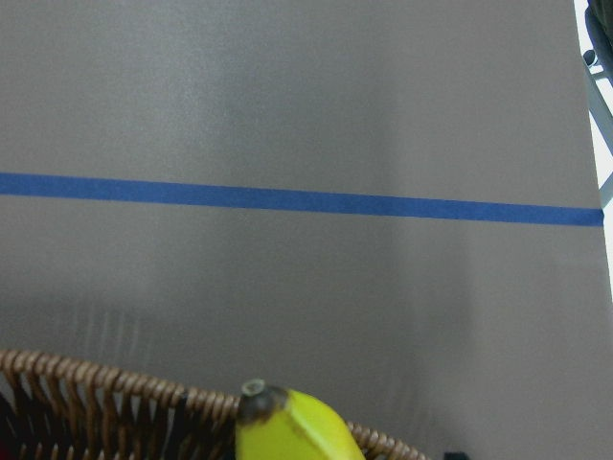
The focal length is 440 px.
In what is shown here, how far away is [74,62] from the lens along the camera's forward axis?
0.211 m

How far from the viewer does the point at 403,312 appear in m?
0.214

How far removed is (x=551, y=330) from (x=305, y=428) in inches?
6.39

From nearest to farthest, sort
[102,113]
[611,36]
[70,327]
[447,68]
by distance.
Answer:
[70,327] < [102,113] < [447,68] < [611,36]

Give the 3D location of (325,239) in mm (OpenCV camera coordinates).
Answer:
(9, 5, 214)

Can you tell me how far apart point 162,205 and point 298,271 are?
70mm

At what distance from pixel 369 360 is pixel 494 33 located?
0.653 ft

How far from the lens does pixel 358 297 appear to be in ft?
0.694

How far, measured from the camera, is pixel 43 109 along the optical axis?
204 mm

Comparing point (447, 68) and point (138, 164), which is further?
point (447, 68)

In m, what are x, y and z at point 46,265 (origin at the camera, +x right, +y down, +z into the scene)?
(-0.113, 0.016, 0.191)

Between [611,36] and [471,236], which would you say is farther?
[611,36]

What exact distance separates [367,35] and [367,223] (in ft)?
0.345

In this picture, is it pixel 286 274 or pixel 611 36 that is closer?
pixel 286 274

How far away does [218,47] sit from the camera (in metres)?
0.225

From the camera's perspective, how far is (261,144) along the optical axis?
219mm

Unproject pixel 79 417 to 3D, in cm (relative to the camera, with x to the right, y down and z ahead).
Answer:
(-8.3, 6.8, 16.0)

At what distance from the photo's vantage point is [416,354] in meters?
0.211

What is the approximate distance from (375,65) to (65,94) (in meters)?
0.156

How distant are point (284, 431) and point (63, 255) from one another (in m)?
0.131

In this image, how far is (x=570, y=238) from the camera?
0.238 metres

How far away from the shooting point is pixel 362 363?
20.6 centimetres

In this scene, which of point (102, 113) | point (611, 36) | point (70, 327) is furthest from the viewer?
point (611, 36)
